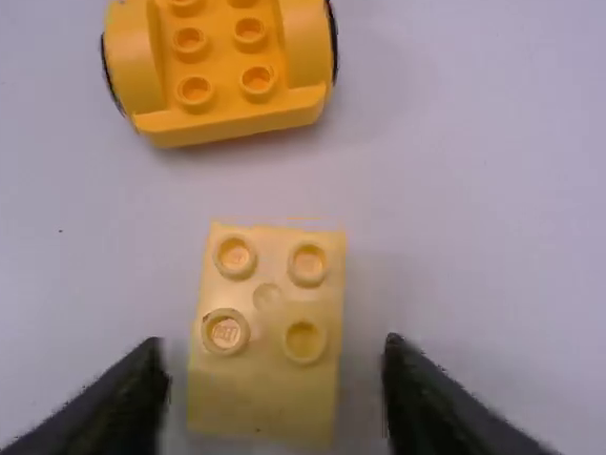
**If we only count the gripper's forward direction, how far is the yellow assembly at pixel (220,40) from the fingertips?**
Around 5.0 centimetres forward.

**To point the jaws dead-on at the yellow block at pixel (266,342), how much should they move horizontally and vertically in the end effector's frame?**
Jog 0.2 centimetres to the left and 1.0 centimetres up.

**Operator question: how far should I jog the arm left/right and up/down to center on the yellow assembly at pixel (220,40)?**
Shift it 1.5 centimetres to the left and 6.5 centimetres up.

